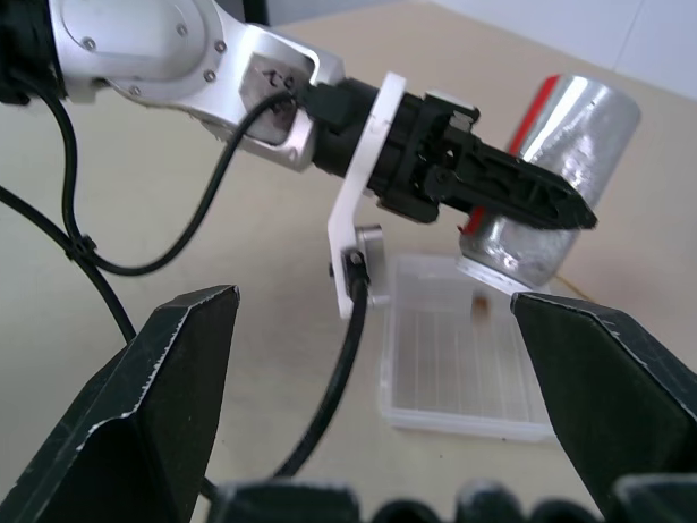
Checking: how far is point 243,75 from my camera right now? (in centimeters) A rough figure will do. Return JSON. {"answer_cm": 21}
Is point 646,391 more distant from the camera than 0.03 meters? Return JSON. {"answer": true}
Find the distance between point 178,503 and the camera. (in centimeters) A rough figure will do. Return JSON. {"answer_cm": 7}
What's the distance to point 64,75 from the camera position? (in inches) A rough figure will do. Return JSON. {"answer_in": 8}
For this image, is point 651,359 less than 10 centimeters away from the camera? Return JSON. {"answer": true}
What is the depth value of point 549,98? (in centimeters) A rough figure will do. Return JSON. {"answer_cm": 23}
